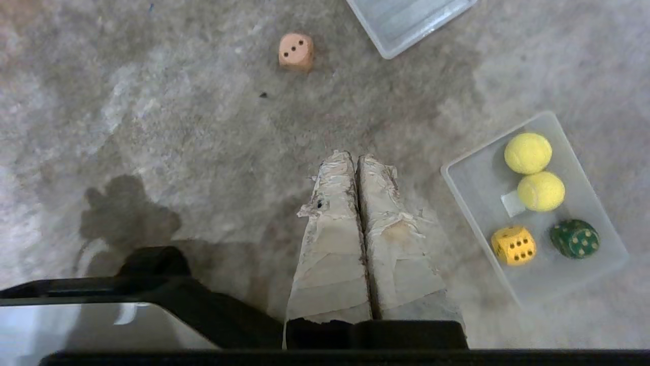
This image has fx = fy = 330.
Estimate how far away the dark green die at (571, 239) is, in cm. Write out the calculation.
Actual span: about 6.1 cm
Opposite edges: (558, 250), (591, 226)
Apparent span = sqrt((591 - 558)^2 + (250 - 226)^2) = 41 px
Depth = focal length * actual span / apparent span = 330 * 6.1 / 41 = 49.1 cm
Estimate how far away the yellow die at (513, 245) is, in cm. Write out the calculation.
Actual span: about 6.3 cm
Opposite edges: (495, 253), (533, 238)
Apparent span = sqrt((533 - 495)^2 + (253 - 238)^2) = 41 px
Depth = focal length * actual span / apparent span = 330 * 6.3 / 41 = 50.7 cm
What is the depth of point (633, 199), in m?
0.553
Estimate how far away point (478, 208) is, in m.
0.572
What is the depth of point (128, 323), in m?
0.370
